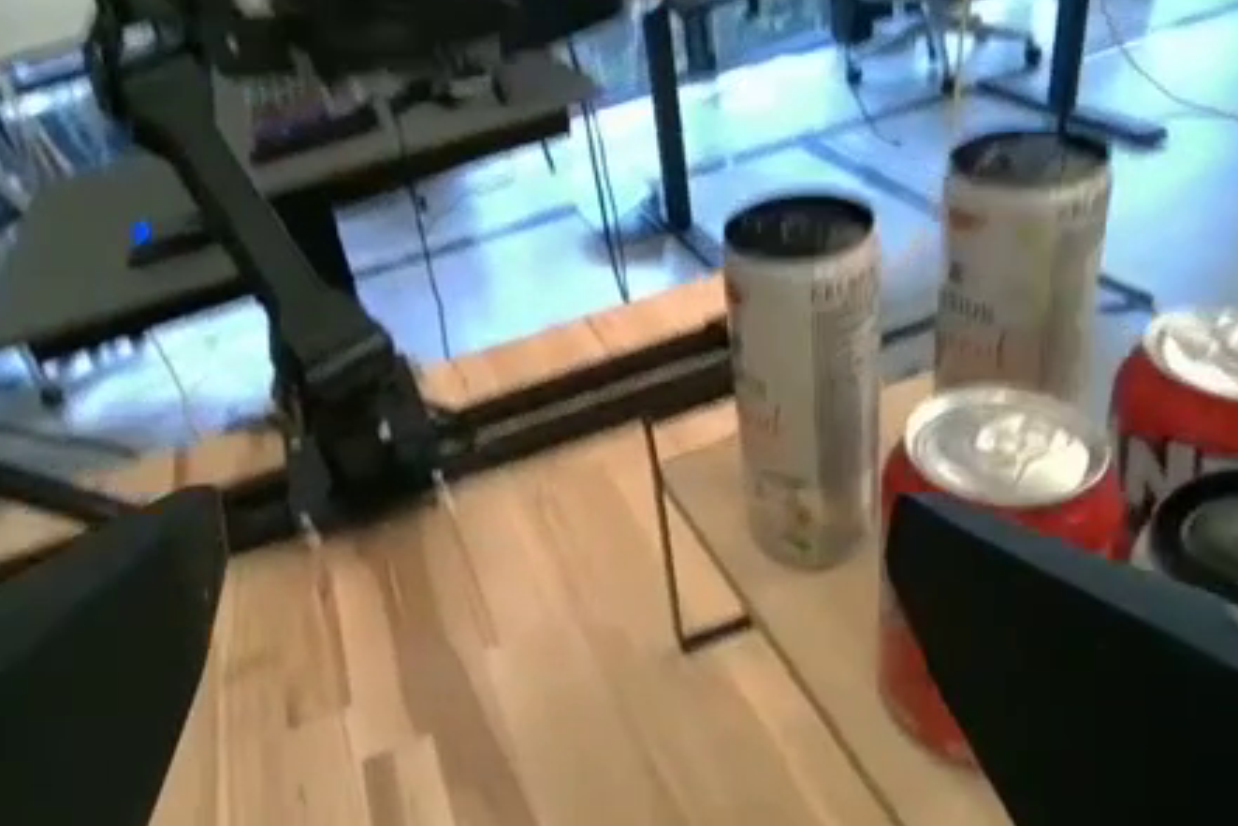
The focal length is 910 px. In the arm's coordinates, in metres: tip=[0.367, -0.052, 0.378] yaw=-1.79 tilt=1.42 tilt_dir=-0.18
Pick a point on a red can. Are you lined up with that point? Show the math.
Red can: at (1003, 450)
Spot straight below the gripper: below the picture
Offset right in the picture ~ 0.118 m
Offset up in the picture ~ 0.136 m
Picture right, in the arm's axes = (cos(yaw), sin(yaw)) = (cos(-1.79), sin(-1.79)) = (-0.217, -0.976)
Picture up, in the arm's axes = (-sin(yaw), cos(yaw)) = (0.976, -0.217)
Move = offset right * picture right + offset up * picture up = 0.118 * (-0.217, -0.976) + 0.136 * (0.976, -0.217) = (0.107, -0.145) m
New position = tip + move = (0.367, -0.052) + (0.107, -0.145) = (0.474, -0.197) m
Length of the move = sqrt(0.107**2 + (-0.145)**2) = 0.180 m
Lined up (within 0.02 m)? 0.180 >= 0.02, so no
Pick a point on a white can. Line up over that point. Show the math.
White can: at (798, 240)
Spot straight below the gripper: below the picture
Offset right in the picture ~ 0.084 m
Offset up in the picture ~ 0.224 m
Picture right, in the arm's axes = (cos(yaw), sin(yaw)) = (cos(-1.79), sin(-1.79)) = (-0.217, -0.976)
Picture up, in the arm's axes = (-sin(yaw), cos(yaw)) = (0.976, -0.217)
Move = offset right * picture right + offset up * picture up = 0.084 * (-0.217, -0.976) + 0.224 * (0.976, -0.217) = (0.200, -0.131) m
New position = tip + move = (0.367, -0.052) + (0.200, -0.131) = (0.567, -0.183) m
Length of the move = sqrt(0.200**2 + (-0.131)**2) = 0.239 m
Lined up already (within 0.02 m)? 0.239 >= 0.02, so no
